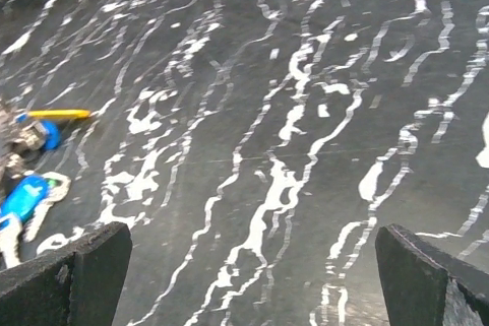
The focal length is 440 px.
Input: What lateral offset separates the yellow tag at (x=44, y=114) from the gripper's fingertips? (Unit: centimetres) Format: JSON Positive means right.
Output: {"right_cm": -17.4}
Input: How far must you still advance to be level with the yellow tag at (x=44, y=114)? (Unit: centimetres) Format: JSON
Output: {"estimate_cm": 18.6}
